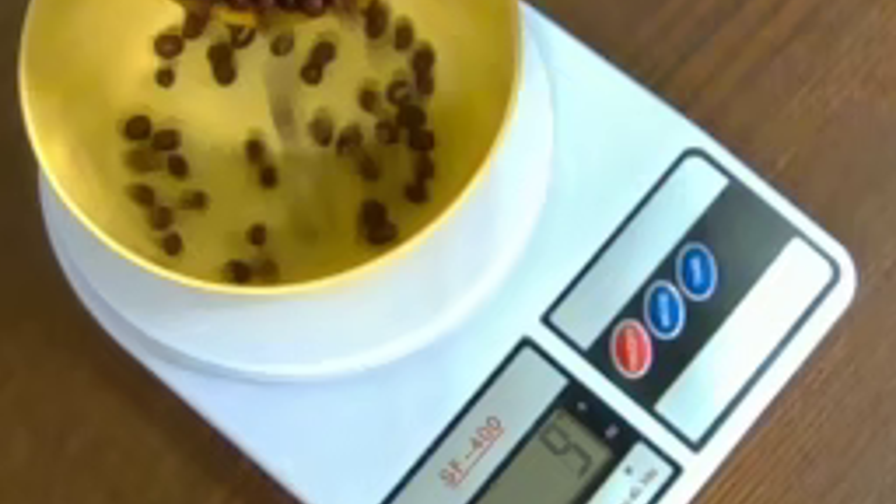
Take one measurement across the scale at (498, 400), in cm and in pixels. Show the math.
Actual size ≈ 15.1 cm
Edge pixels: (262, 466), (610, 68)
Size in the image = √((610 − 262)² + (466 − 68)²) = 529 px
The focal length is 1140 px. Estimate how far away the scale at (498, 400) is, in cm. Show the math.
Distance from the camera = focal length × actual size ÷ size in the image = 1140 × 15.1 ÷ 529 = 32.5 cm
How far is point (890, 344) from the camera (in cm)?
32.6
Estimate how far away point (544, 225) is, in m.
0.32
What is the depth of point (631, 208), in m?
0.32
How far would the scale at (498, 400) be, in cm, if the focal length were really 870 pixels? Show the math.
Distance from the camera = focal length × actual size ÷ size in the image = 870 × 15.1 ÷ 529 = 24.8 cm
